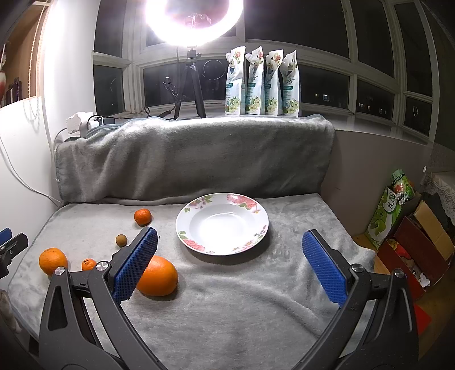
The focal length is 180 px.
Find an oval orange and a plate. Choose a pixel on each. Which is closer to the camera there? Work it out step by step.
Oval orange: pixel (159, 276), depth ≈ 19.8 cm
Plate: pixel (182, 228), depth ≈ 31.8 cm
Compare the depths: 19.8 < 31.8
Answer: oval orange
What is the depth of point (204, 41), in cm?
36.2
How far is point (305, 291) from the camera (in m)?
0.203
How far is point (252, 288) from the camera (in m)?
0.220
